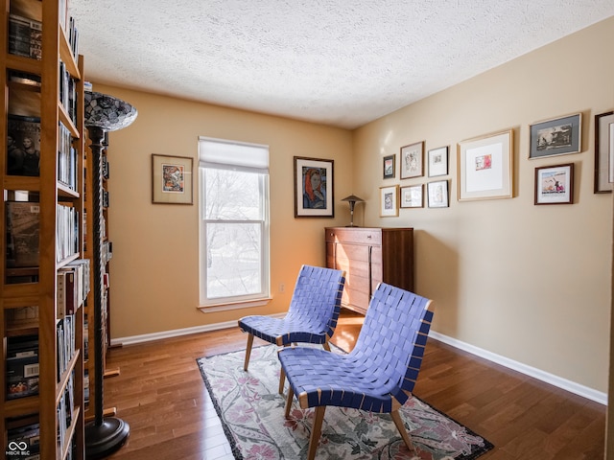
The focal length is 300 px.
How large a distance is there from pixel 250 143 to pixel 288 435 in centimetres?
295

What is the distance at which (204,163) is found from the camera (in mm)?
3287

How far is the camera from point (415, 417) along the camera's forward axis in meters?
1.80

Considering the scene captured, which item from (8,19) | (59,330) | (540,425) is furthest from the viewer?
(540,425)

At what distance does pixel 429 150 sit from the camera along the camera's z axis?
313 centimetres

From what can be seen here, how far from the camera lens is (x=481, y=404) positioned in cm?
194

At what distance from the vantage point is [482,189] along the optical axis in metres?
2.65

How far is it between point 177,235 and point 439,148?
2.90 metres

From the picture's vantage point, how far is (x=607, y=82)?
6.37 ft

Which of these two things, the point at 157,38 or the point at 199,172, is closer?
the point at 157,38

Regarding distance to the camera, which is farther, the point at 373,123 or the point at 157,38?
the point at 373,123

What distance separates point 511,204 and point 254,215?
8.56 feet

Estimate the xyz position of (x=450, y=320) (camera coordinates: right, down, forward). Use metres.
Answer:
(1.43, 0.90, 2.95)

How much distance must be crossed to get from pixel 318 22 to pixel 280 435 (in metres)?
2.57

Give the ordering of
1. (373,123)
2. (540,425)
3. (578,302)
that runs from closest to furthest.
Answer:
(540,425) → (578,302) → (373,123)

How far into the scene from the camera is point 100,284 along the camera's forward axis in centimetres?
166

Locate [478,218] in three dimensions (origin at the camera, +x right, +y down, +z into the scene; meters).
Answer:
(1.56, -0.11, 2.70)

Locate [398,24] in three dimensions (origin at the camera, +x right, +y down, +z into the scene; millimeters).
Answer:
(620, -1393, 2006)

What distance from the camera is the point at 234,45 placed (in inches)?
88.4

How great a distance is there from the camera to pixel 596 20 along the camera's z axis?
1959mm

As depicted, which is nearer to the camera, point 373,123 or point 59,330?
point 59,330

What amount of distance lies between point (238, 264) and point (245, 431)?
204cm

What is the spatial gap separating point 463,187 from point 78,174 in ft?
9.59
